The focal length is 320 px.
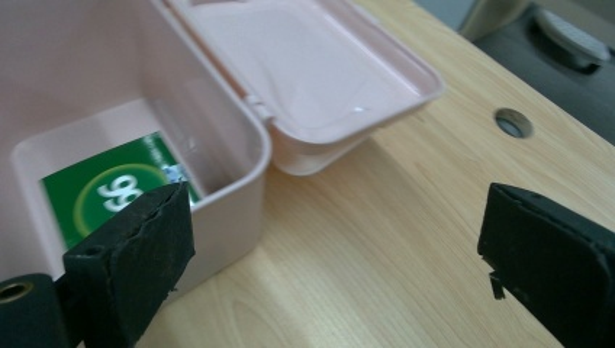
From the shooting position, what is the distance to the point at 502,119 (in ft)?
1.296

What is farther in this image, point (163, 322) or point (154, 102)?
point (154, 102)

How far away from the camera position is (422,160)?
1.121 feet

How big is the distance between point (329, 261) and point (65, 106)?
28.1 centimetres

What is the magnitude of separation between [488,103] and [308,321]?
353 mm

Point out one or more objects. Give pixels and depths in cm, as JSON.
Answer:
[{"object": "packet", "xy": [102, 196], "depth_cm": 18.9}, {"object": "box wall", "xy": [234, 196], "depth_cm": 15.5}]

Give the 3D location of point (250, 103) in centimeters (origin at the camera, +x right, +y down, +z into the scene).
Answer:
(-3.2, -3.9, 17.7)

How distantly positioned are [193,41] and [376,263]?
223 mm

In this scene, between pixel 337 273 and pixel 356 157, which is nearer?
pixel 337 273

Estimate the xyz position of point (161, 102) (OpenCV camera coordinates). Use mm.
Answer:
(-147, -73, 319)

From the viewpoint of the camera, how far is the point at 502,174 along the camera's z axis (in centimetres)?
34.5

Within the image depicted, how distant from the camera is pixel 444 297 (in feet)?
0.866

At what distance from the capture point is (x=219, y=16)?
31.5 cm

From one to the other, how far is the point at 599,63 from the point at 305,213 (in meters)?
1.963

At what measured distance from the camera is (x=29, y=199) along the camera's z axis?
259 millimetres

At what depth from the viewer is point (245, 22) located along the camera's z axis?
0.315 m

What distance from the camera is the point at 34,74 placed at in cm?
25.9

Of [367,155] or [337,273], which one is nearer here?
[337,273]
